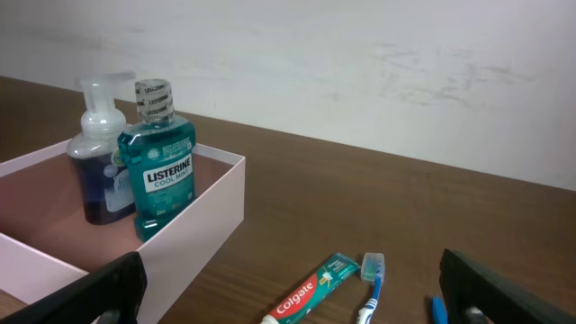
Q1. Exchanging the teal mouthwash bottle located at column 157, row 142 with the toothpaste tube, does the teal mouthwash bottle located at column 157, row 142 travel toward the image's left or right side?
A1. right

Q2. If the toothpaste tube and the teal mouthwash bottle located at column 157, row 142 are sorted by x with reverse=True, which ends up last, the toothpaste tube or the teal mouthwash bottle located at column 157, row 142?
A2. the teal mouthwash bottle

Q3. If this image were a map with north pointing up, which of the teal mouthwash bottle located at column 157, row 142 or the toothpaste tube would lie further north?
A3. the teal mouthwash bottle

